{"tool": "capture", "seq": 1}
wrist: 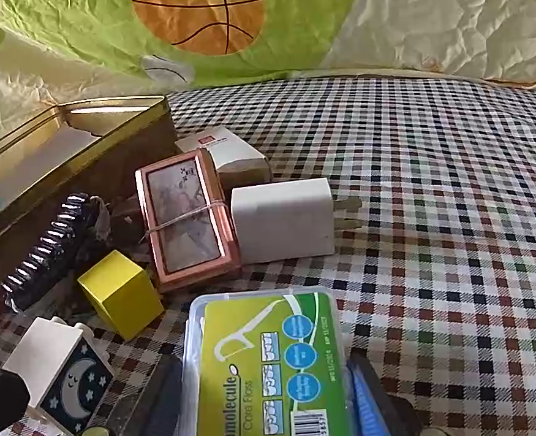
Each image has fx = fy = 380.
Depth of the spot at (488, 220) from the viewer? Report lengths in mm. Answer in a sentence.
The depth is 194 mm.
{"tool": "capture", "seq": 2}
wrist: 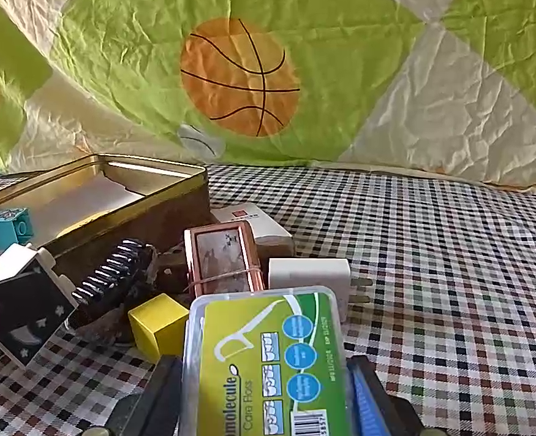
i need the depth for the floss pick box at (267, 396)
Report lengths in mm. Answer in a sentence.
I'd estimate 97 mm.
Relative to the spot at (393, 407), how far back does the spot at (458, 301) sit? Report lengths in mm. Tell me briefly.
Close to 150 mm.
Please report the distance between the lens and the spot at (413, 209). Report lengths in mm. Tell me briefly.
Estimated at 381 mm.
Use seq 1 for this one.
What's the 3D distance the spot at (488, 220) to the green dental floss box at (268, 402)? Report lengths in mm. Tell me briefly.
About 170 mm apart.
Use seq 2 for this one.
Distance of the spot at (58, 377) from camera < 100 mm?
no
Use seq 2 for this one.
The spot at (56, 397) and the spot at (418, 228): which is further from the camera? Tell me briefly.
Probably the spot at (418, 228).
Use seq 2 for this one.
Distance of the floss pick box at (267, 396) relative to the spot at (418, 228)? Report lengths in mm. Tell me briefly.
Roughly 285 mm in a straight line.
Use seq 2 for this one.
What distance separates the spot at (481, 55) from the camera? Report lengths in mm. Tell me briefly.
Approximately 381 mm.
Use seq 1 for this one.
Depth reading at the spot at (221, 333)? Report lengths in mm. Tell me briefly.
Around 115 mm.
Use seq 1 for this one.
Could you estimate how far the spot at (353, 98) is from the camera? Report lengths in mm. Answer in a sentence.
The camera is 367 mm from the spot at (353, 98).
